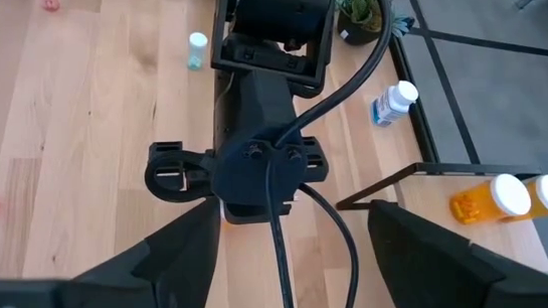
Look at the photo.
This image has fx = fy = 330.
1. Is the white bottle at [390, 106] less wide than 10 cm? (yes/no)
Yes
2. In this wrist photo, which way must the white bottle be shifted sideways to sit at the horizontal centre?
Left
